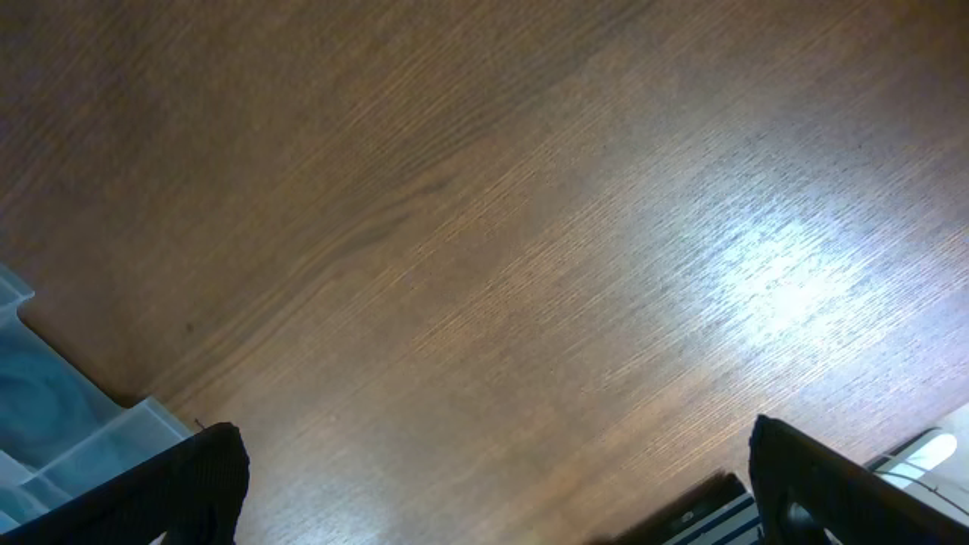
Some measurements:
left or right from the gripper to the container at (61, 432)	left
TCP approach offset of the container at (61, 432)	0.190 m
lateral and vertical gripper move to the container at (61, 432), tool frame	left: 0.295 m, down: 0.174 m
